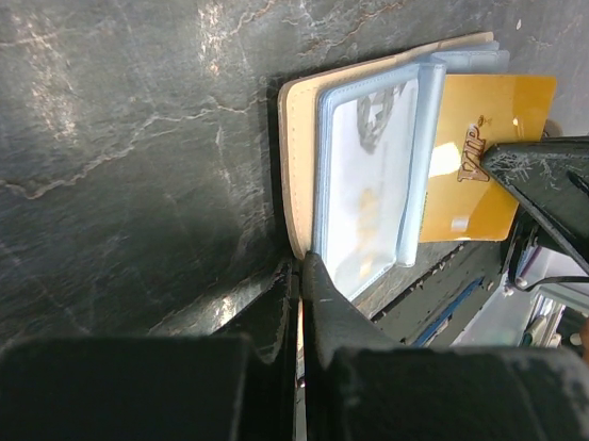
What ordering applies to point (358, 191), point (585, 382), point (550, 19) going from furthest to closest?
point (550, 19)
point (358, 191)
point (585, 382)

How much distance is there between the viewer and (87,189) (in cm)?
9.0

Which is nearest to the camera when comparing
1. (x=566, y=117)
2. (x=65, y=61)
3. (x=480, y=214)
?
(x=65, y=61)

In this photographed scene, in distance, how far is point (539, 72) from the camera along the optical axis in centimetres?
31.1

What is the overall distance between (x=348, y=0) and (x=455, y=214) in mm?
124

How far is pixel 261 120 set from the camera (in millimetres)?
119

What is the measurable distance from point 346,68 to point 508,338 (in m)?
0.703

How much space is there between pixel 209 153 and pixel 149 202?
2.0 centimetres

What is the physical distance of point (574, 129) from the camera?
0.518 meters

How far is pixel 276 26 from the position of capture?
0.365ft

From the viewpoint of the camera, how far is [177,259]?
4.54 inches

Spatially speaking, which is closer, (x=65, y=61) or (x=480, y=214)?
(x=65, y=61)

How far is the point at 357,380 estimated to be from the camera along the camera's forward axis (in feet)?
0.107

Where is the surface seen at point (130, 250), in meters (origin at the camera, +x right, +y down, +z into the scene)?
(-0.040, 0.007, 0.103)

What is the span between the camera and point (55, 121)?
81 millimetres

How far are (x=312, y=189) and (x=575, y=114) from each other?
1.616 ft

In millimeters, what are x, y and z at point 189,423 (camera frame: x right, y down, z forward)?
(-8, 15, 30)

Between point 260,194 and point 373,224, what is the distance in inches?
2.33

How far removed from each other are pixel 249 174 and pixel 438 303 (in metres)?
0.239

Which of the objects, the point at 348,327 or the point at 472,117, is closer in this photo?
the point at 348,327

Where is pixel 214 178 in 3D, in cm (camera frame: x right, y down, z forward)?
(-2.2, -1.2, 11.5)

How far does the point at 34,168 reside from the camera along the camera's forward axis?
0.081 meters

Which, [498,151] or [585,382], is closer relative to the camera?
[585,382]
